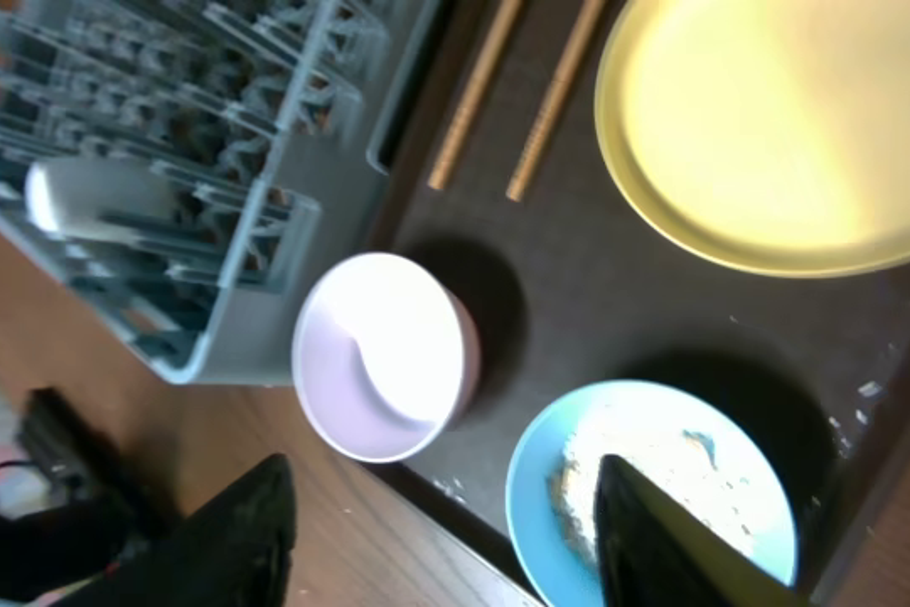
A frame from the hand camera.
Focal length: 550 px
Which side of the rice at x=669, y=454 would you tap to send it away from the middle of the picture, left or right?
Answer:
left
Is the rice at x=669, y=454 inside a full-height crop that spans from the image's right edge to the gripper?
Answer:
yes
